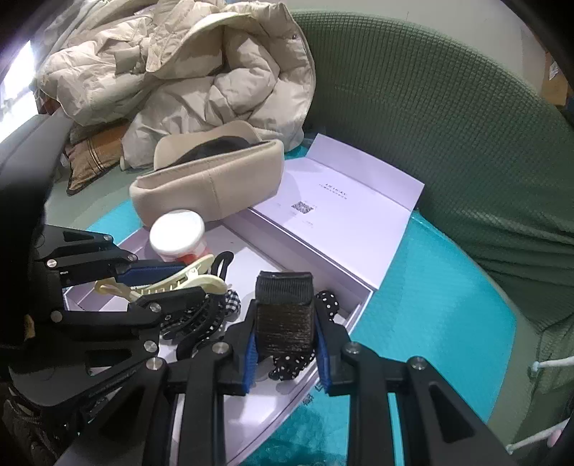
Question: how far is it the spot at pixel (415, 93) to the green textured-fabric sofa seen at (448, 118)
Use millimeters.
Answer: It's about 64 mm.

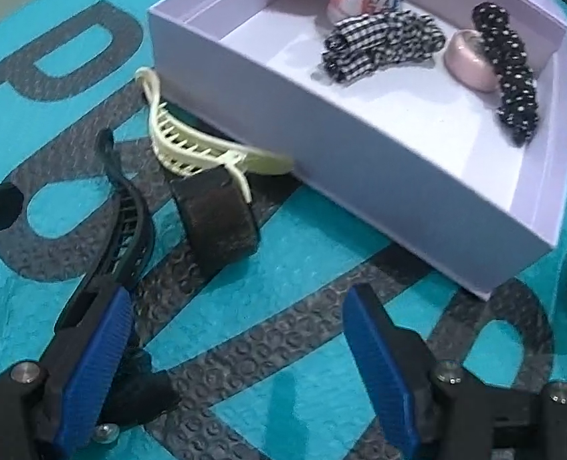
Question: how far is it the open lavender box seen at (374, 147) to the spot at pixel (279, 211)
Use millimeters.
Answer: It's about 61 mm.

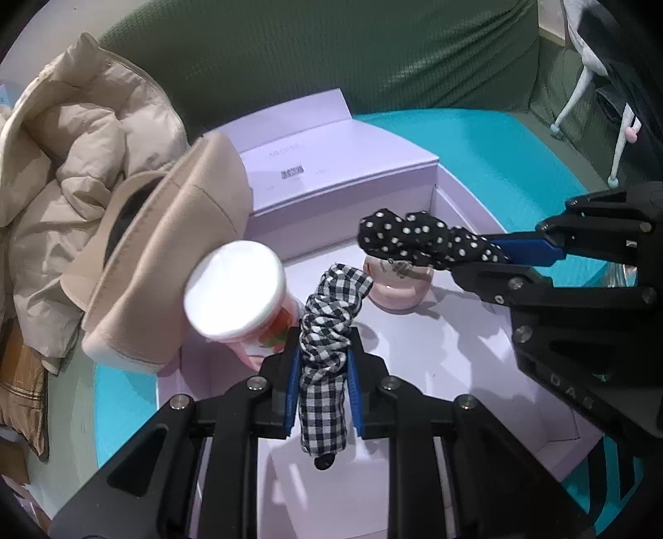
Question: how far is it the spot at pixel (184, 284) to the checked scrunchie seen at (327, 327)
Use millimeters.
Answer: It's about 66 mm.

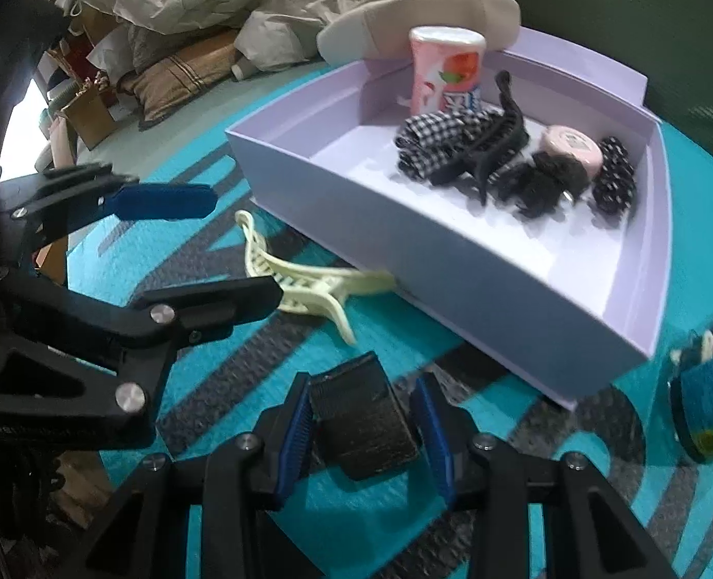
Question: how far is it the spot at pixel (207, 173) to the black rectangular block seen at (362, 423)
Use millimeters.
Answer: It's about 247 mm.

